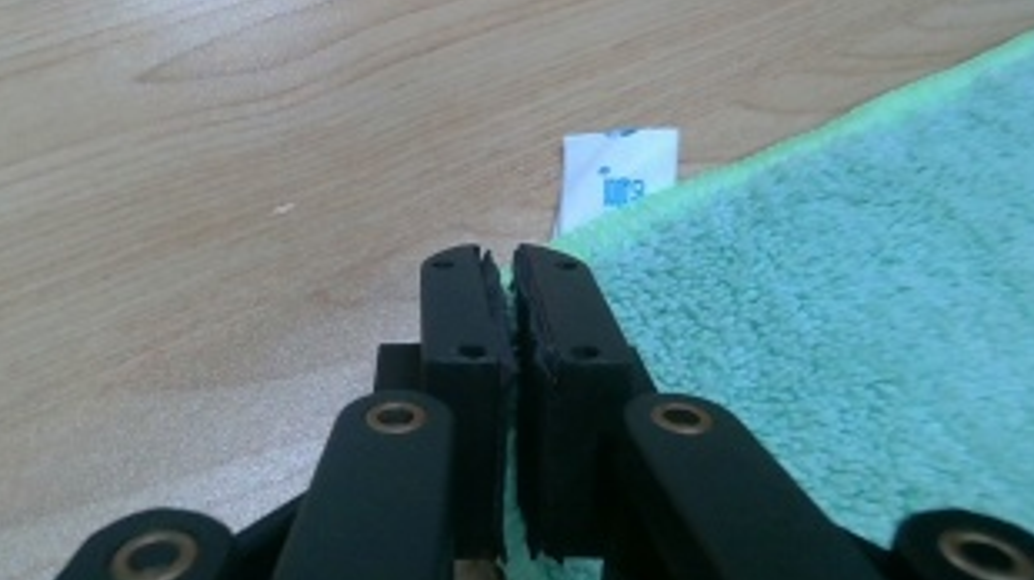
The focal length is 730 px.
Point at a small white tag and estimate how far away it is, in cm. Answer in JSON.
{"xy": [618, 161], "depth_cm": 13.4}
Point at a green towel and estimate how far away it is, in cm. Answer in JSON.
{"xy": [885, 285], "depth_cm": 11.3}
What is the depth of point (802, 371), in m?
0.102
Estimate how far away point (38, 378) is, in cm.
10.5
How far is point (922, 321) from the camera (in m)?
0.109
